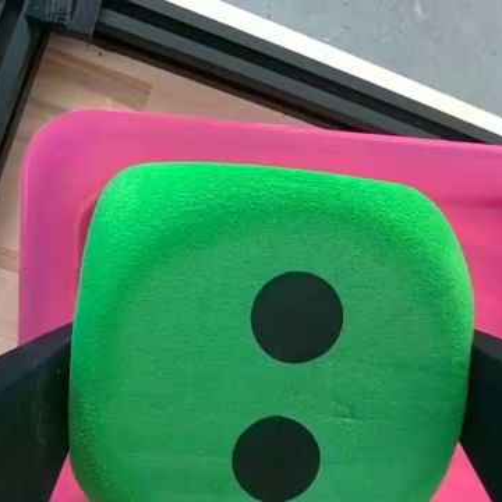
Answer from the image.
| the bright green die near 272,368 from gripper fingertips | 25 millimetres |
